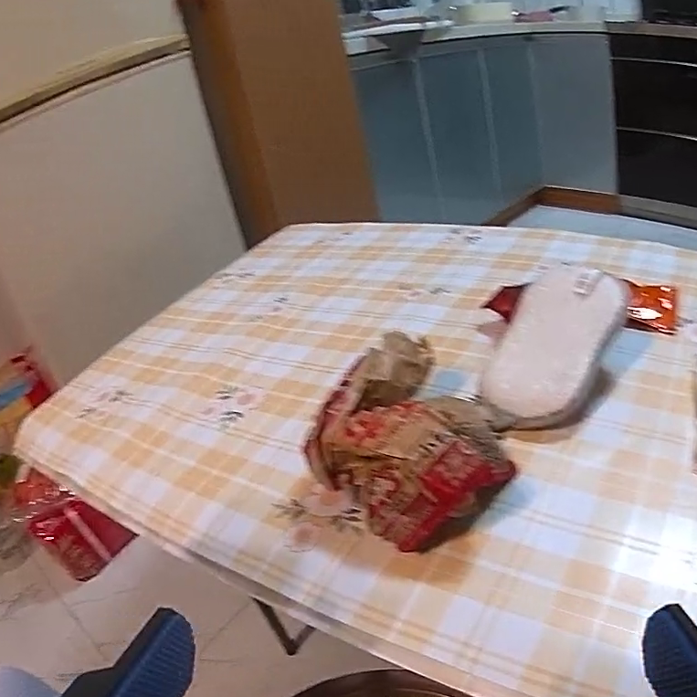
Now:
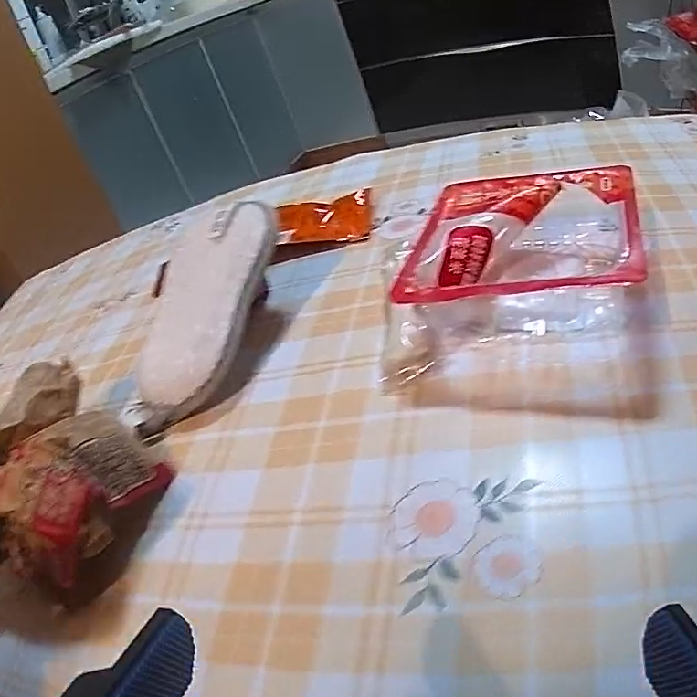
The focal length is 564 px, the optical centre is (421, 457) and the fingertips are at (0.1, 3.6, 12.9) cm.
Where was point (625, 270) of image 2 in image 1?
out of view
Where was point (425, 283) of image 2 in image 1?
out of view
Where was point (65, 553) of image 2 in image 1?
[440, 507]
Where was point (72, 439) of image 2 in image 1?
[455, 417]
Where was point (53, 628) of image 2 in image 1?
[376, 559]
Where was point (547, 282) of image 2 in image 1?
out of view
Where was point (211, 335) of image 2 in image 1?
[570, 375]
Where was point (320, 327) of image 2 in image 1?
[640, 398]
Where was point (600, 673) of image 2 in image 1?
out of view
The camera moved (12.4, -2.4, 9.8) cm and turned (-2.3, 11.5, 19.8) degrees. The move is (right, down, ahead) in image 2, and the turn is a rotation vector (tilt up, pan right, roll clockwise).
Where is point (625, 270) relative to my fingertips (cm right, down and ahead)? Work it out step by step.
Same point in image 1: out of view, so can't triangulate
Estimated depth: about 23.2 cm
Right of the camera: about 9.2 cm
Down from the camera: about -8.4 cm
From the fingertips = (right, down, depth) - fingertips = (9.2, -8.4, 23.2) - (0.1, 3.6, 12.9) = (9.1, -12.0, 10.3) cm
Would closing now pinch that exact spot? no
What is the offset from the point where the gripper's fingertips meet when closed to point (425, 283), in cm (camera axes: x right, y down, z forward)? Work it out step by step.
Same point in image 1: out of view, so can't triangulate
Estimated depth: about 27.4 cm
Right of the camera: about 0.2 cm
Down from the camera: about -8.7 cm
From the fingertips = (right, down, depth) - fingertips = (0.2, -8.7, 27.4) - (0.1, 3.6, 12.9) = (0.1, -12.3, 14.5) cm
Would closing now pinch that exact spot? no
